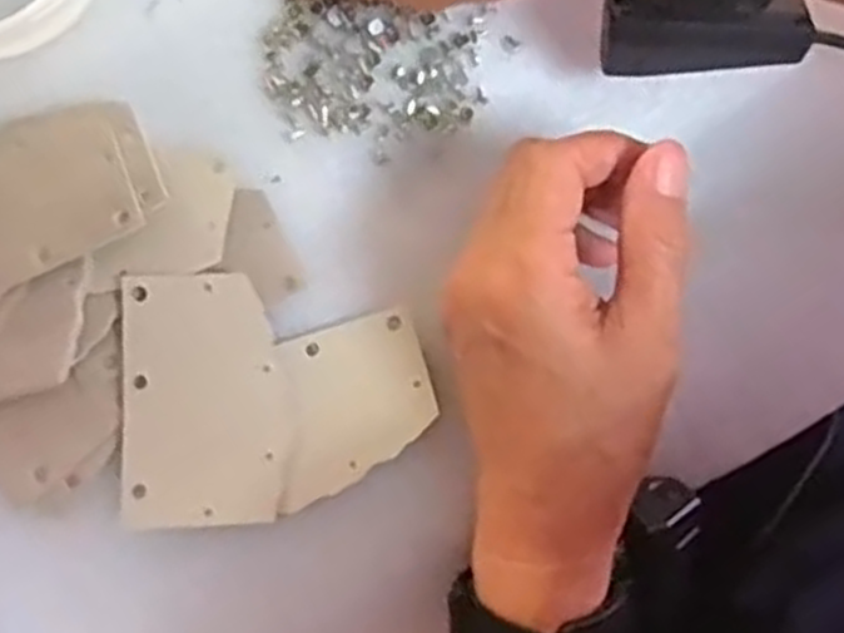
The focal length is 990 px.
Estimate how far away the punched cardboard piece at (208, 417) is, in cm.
34.1
